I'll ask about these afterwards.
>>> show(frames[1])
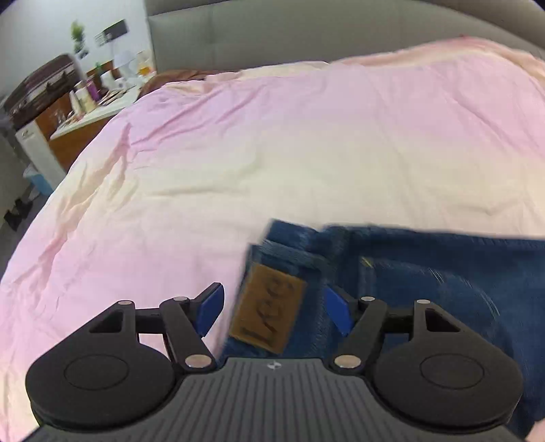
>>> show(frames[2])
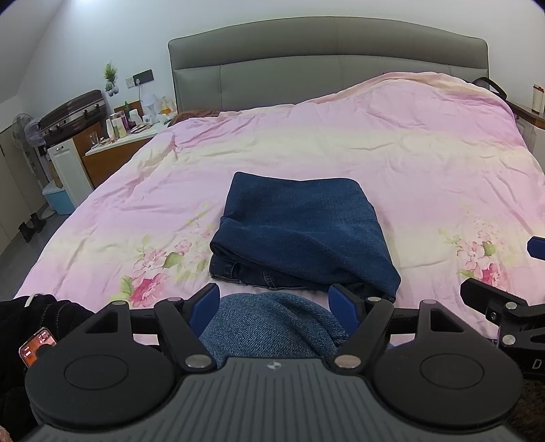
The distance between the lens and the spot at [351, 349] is 0.06 meters.
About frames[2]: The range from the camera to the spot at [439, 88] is 0.87 meters.
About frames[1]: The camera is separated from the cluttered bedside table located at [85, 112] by 0.88 meters.
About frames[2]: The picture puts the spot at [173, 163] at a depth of 0.74 meters.
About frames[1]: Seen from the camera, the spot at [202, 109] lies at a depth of 0.50 meters.
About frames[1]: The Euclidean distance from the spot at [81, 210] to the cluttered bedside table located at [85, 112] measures 0.91 meters.
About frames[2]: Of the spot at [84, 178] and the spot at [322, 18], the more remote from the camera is the spot at [84, 178].
